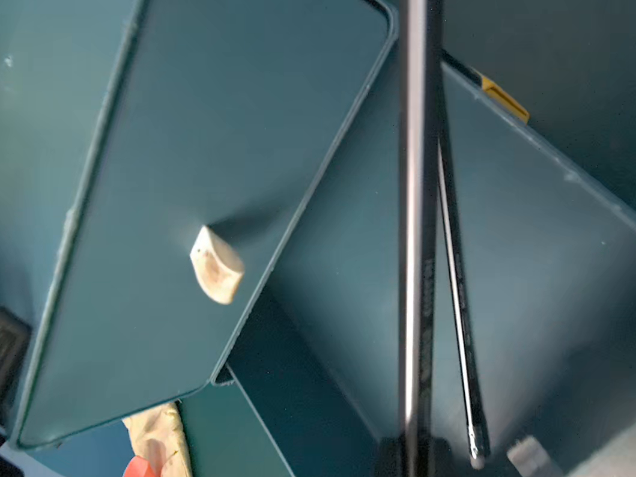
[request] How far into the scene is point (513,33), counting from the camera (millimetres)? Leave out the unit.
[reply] 248
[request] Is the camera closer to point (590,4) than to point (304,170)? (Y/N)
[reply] N
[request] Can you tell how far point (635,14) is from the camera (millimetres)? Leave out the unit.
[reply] 198
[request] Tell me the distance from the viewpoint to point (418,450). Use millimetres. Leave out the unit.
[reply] 90
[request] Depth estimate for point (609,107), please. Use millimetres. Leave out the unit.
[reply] 206
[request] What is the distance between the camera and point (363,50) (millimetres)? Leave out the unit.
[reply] 133
